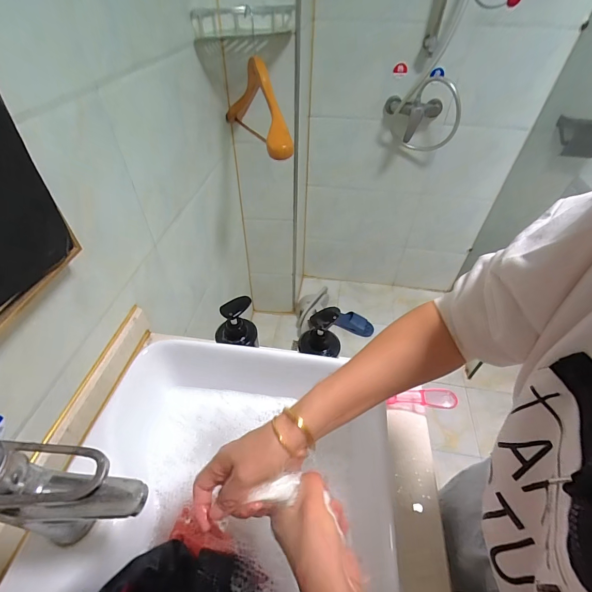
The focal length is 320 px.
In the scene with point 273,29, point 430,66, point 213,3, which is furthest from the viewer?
point 430,66

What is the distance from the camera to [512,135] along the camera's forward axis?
1.300m

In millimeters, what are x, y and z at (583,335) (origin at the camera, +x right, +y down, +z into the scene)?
(183, 25, 205)

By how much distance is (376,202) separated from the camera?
1591 mm

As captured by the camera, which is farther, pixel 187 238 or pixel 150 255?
pixel 187 238

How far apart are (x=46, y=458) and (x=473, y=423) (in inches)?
55.19

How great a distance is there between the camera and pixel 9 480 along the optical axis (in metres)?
0.241

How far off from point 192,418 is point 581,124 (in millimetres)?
1690

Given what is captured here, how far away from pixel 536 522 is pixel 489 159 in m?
1.499

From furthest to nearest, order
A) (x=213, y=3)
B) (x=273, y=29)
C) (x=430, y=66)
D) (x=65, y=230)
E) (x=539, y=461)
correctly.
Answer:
(x=430, y=66)
(x=273, y=29)
(x=213, y=3)
(x=65, y=230)
(x=539, y=461)

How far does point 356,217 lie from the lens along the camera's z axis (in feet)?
5.447

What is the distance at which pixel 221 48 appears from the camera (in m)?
0.806

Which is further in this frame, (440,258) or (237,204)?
(440,258)

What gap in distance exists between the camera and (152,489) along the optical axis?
0.419 metres

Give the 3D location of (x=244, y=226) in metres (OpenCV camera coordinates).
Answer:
(-0.218, -0.298, 1.369)

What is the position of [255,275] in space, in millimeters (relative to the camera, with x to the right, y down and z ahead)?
(-198, -102, 1570)

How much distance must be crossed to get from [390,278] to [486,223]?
0.554m

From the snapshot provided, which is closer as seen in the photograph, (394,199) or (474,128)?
(474,128)

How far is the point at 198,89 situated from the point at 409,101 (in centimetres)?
81.2

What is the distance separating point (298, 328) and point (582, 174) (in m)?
1.436

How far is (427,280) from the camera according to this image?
6.116 feet

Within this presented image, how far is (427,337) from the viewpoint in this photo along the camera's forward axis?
314mm

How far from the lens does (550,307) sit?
233 millimetres
